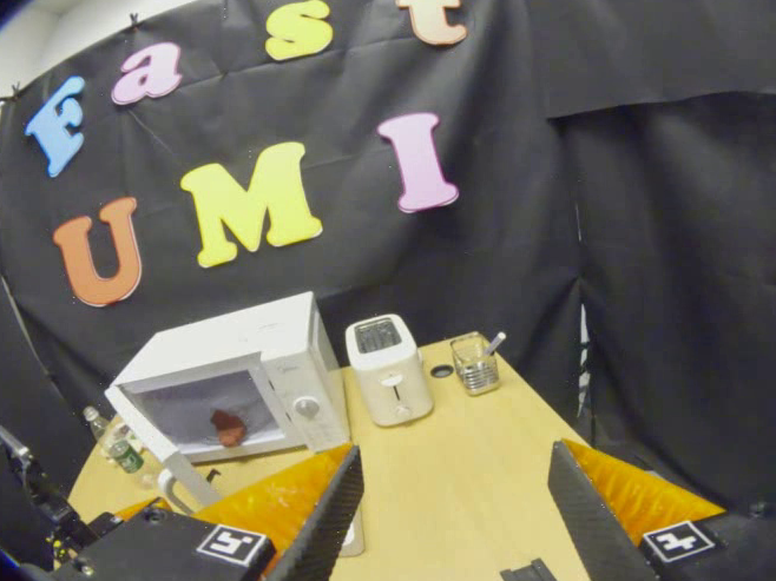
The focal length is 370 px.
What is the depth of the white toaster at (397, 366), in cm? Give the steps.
Physical size ≈ 12.2 cm
Edge pixels: (357, 379), (420, 360)
Size in the image = sqrt((420 - 357)^2 + (379 - 360)^2) = 66 px
Distance = focal length * physical size / size in the image = 370 * 12.2 / 66 = 68.4 cm
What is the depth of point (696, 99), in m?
0.48
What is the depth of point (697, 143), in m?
0.54
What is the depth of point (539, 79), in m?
0.87
